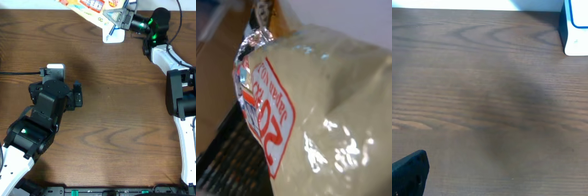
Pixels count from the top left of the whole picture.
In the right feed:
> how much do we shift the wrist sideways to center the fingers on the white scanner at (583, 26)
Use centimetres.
Right by 15.5 cm
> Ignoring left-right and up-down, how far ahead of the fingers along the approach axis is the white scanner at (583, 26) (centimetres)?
33.7 cm
